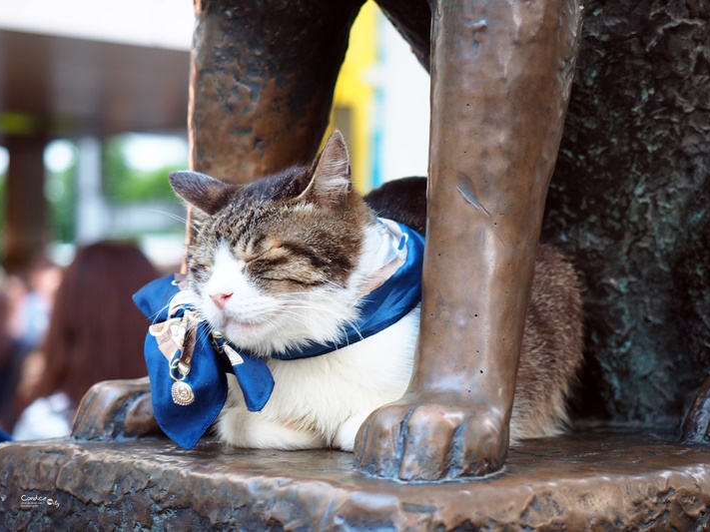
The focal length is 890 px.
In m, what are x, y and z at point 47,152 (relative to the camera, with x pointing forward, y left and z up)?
(10.18, 3.52, 1.30)

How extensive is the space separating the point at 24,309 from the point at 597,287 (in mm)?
3559

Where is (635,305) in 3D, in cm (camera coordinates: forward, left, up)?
(147, -46, -7)

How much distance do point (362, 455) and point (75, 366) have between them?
1568mm

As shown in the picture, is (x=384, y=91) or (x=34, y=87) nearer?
(x=384, y=91)

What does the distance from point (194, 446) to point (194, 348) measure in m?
0.14

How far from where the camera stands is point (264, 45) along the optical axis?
1.38 metres

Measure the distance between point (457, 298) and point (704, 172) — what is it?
0.60 meters

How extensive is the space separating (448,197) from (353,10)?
0.56 meters

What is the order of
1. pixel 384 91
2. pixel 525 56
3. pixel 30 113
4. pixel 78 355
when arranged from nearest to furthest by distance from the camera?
pixel 525 56, pixel 78 355, pixel 384 91, pixel 30 113

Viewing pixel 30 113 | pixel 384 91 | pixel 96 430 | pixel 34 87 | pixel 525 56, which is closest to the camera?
pixel 525 56

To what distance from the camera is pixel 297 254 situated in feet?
3.87

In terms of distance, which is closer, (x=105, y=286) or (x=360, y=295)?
(x=360, y=295)

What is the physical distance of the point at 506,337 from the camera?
997mm

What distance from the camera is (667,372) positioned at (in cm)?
147

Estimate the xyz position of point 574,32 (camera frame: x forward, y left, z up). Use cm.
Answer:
(104, -26, 27)

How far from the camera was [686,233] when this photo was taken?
4.60 feet

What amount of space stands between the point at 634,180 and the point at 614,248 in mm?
121

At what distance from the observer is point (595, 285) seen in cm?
149

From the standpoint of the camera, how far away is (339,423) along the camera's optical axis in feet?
3.79

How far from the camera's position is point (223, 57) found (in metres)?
1.39

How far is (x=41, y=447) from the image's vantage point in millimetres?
1198

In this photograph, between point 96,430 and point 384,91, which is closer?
point 96,430
